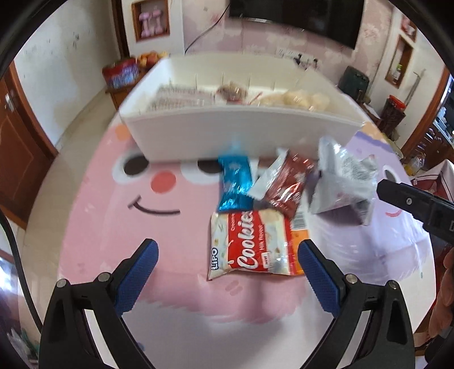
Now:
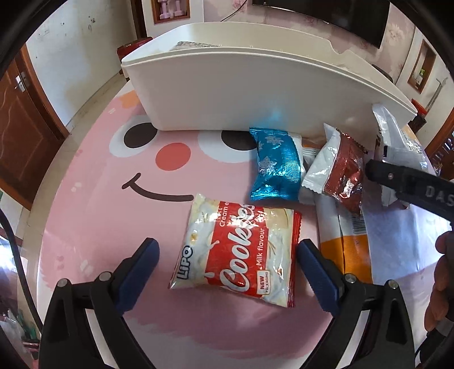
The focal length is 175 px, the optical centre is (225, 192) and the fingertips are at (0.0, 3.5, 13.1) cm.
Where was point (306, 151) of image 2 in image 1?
[260, 171]
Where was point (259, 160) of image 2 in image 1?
[224, 182]
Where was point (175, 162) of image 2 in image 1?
[165, 186]
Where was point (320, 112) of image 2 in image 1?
[274, 139]
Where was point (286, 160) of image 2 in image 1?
[243, 180]
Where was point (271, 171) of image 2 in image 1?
[232, 190]
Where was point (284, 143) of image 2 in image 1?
[243, 167]
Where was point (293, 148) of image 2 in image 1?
[249, 170]
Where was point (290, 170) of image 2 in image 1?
[246, 187]
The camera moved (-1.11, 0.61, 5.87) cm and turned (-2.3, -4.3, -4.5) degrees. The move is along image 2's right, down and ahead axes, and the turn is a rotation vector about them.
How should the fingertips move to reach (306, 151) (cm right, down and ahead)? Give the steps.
Same point in image 1: (260, 171)
Lens distortion: too large to triangulate
Estimated depth ≈ 13.6 cm
Right of the camera ≈ 7.0 cm
Down from the camera ≈ -3.5 cm
Offset = (right, down, depth) - fingertips = (7.0, -3.5, 13.6) - (0.0, 3.5, 13.1) = (7.0, -7.0, 0.5) cm
Between the fingers? no
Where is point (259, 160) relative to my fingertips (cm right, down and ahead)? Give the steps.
Same point in image 1: (224, 182)
Lens distortion: small
Corrected for the turn = (224, 182) rotated by (2.3, 4.3, 4.5) degrees = (238, 175)
Parallax in x = 238 - 259 = -21 px
Pixels from centre = 238 - 225 = 13 px
Depth = (focal length × move right - pixels from centre × move ahead) / parallax = (175 × (-1.11) - 13 × 5.87) / (-21) = (-194.25 - 76.31) / (-21) = -270.56 / (-21) = 12.9 cm
Right of the camera = (x - centre x) × depth / focal length = (259 - 225) × 12.9 / 175 = 2.5 cm
Down from the camera = (y - centre y) × depth / focal length = (160 - 192) × 12.9 / 175 = -2.4 cm
Offset = (right, down, depth) - fingertips = (2.5, -2.4, 12.9) - (0.0, 3.5, 13.1) = (2.5, -5.9, -0.2) cm
Between the fingers? no
